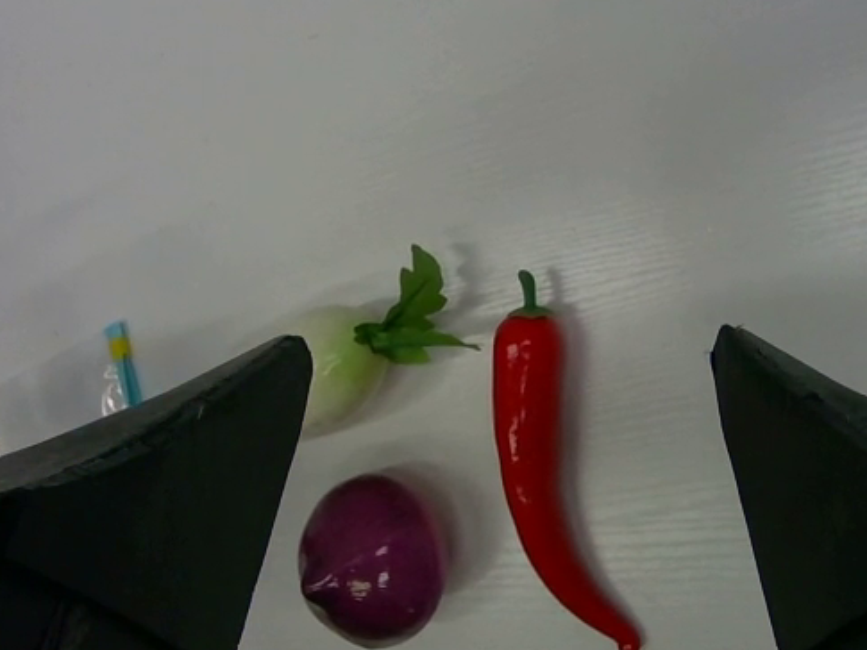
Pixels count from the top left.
fingertips → the chili at pixel (528, 340):
6.4 inches
fingertips → the onion at pixel (374, 563):
8.2 inches
